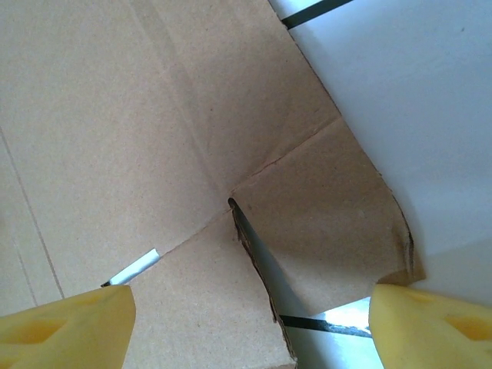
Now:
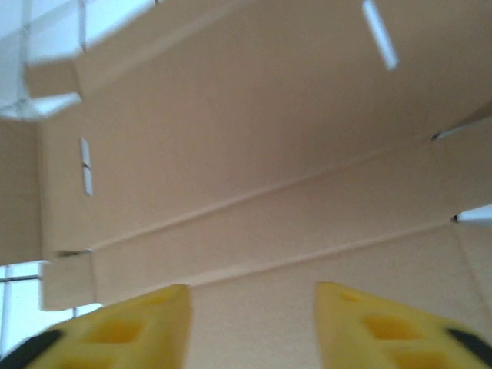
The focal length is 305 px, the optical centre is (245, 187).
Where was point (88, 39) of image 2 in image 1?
out of view
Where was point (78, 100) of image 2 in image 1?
out of view
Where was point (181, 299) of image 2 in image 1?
on the gripper
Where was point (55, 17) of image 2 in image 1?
out of view
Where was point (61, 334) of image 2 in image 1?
on the gripper
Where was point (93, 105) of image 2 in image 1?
out of view
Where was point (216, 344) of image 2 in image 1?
[120, 217]
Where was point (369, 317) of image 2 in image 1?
on the gripper
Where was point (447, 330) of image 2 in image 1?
on the gripper
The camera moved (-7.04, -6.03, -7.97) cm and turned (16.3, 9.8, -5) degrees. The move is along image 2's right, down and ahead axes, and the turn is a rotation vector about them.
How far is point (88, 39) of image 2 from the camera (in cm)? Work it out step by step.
Same point in image 1: out of view, so can't triangulate
Depth ≈ 33.0 cm
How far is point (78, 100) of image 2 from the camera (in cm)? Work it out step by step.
Same point in image 1: out of view, so can't triangulate
Depth ≈ 31.9 cm
